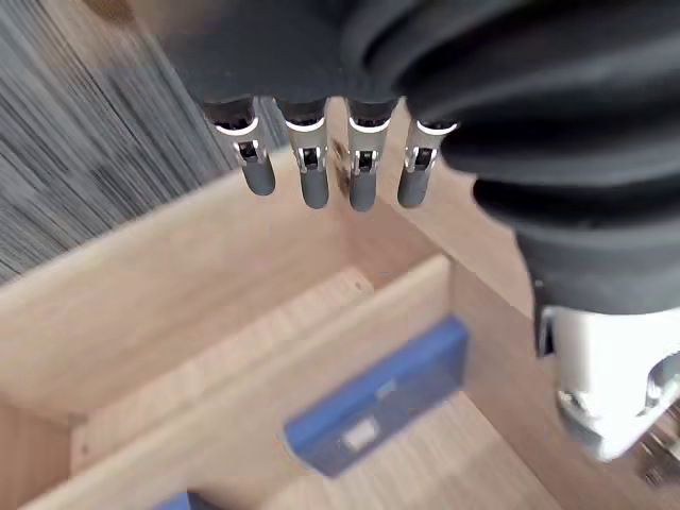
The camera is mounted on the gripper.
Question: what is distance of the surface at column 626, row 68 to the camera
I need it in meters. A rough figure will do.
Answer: 0.03 meters.

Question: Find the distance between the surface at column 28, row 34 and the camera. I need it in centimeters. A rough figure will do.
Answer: 42 centimeters.

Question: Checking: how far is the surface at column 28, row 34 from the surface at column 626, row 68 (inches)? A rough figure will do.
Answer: 26 inches.

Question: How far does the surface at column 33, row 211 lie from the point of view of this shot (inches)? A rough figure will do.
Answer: 21 inches.

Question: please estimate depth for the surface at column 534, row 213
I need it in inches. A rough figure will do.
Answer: 2 inches.

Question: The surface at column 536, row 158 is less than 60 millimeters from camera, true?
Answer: Yes.

